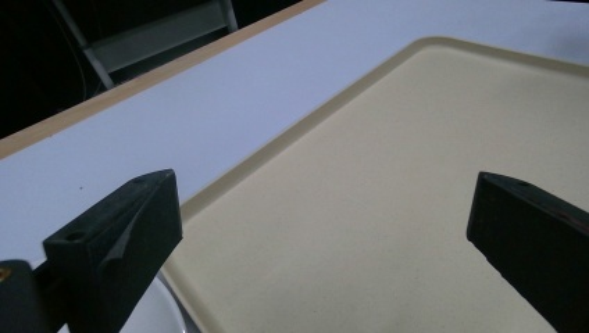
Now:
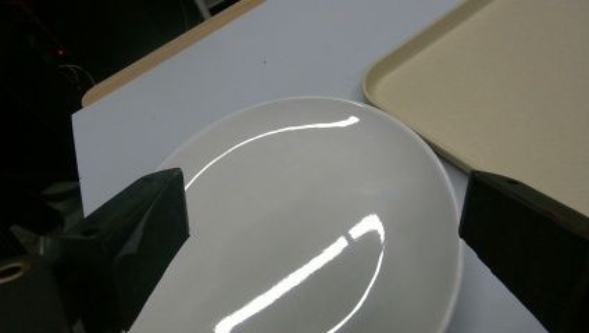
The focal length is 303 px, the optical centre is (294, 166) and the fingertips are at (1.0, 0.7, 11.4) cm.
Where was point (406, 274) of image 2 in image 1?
out of view
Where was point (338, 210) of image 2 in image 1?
out of view
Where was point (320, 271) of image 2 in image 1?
out of view
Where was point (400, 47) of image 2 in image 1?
[206, 189]
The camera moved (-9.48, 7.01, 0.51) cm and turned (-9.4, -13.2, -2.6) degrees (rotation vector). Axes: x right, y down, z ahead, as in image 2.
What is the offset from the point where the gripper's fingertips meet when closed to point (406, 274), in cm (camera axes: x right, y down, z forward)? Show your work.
In image 1: out of view, so can't triangulate
Estimated depth ≈ 14.5 cm
Right of the camera = (x - centre x) × depth / focal length = (406 - 294) × 14.5 / 303 = 5.4 cm
Down from the camera = (y - centre y) × depth / focal length = (274 - 166) × 14.5 / 303 = 5.2 cm
From the fingertips = (right, down, depth) - fingertips = (5.4, 5.2, 14.5) - (1.0, 0.7, 11.4) = (4.4, 4.5, 3.1) cm
Between the fingers? no
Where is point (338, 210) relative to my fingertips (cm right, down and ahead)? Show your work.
In image 1: out of view, so can't triangulate
Estimated depth ≈ 17.7 cm
Right of the camera = (x - centre x) × depth / focal length = (338 - 294) × 17.7 / 303 = 2.6 cm
Down from the camera = (y - centre y) × depth / focal length = (210 - 166) × 17.7 / 303 = 2.6 cm
From the fingertips = (right, down, depth) - fingertips = (2.6, 2.6, 17.7) - (1.0, 0.7, 11.4) = (1.6, 1.9, 6.3) cm
Between the fingers? no
